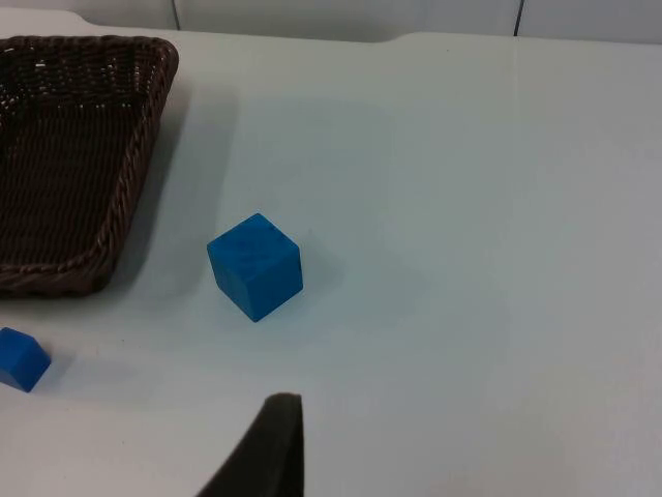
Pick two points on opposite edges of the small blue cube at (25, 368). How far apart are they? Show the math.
Real span ≈ 3.9 cm
Endpoints: (25, 333), (25, 391)
Apparent span = 391 - 333 = 58 px
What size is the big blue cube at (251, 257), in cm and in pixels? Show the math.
Real span ≈ 6.7 cm
Endpoints: (230, 229), (284, 301)
Apparent span = √((284 - 230)² + (301 - 229)²) = 90 px
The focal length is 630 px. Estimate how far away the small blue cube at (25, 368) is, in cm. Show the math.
Depth = focal length · real span / apparent span = 630 · 3.9 / 58 = 42.4 cm
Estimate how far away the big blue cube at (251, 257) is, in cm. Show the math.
Depth = focal length · real span / apparent span = 630 · 6.7 / 90 = 46.9 cm
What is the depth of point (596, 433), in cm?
40.6
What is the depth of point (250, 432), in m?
0.10
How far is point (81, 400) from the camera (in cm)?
42.9
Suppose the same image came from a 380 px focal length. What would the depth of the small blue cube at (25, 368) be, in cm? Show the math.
Depth = focal length · real span / apparent span = 380 · 3.9 / 58 = 25.6 cm
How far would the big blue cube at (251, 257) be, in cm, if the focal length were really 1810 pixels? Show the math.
Depth = focal length · real span / apparent span = 1810 · 6.7 / 90 = 134.7 cm
